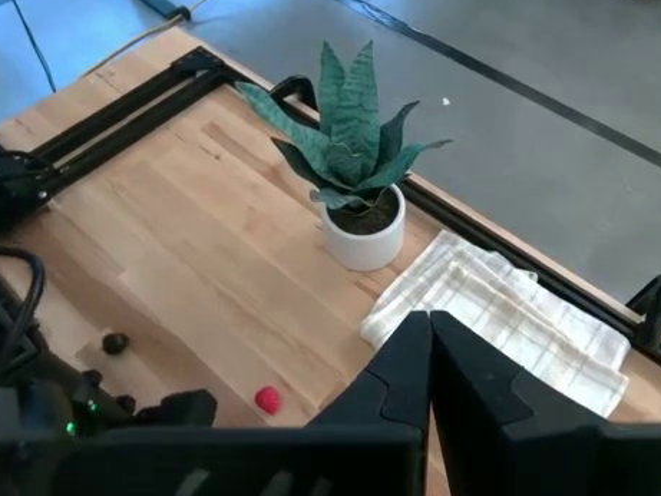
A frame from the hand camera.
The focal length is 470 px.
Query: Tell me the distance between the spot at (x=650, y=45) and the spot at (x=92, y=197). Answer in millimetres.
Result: 2437 mm
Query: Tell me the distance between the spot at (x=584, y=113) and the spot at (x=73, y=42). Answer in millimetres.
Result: 2411 mm
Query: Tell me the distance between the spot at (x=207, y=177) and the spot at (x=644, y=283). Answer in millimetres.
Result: 1427 mm
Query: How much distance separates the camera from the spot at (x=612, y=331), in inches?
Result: 19 in
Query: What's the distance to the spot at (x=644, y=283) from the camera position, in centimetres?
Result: 142 cm
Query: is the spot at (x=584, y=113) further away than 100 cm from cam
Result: Yes
